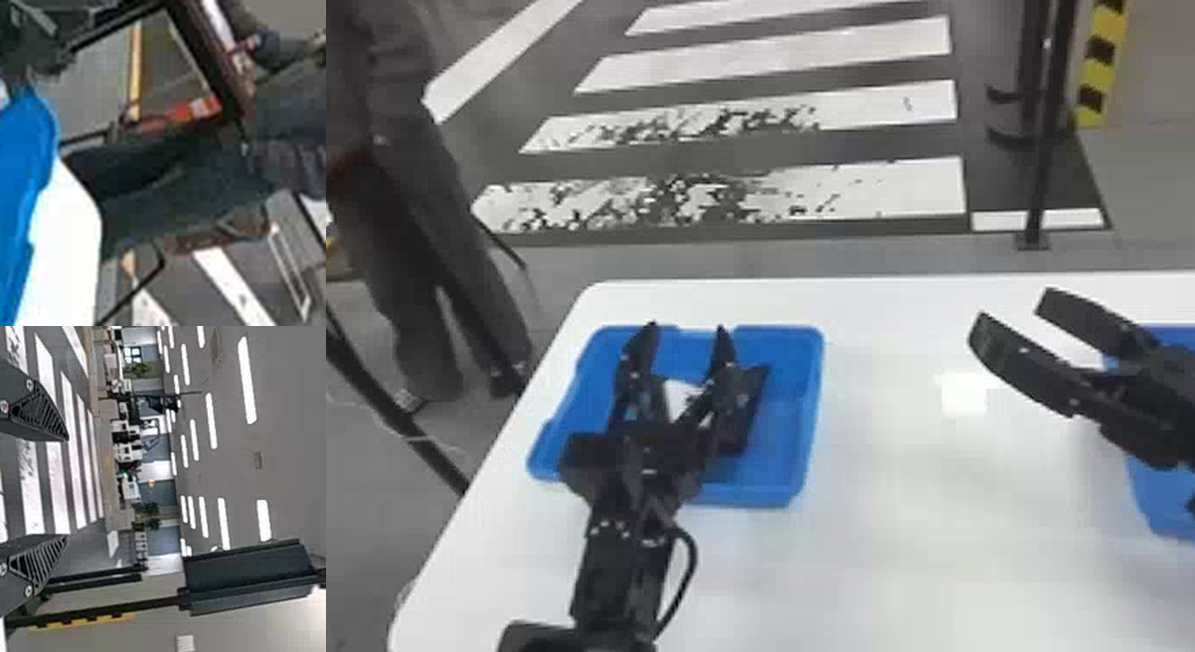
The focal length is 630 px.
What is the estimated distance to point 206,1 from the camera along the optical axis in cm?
149.2

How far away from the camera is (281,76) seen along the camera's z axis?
1671 millimetres

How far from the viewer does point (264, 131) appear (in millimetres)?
1604

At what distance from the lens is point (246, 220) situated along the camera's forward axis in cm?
219.5
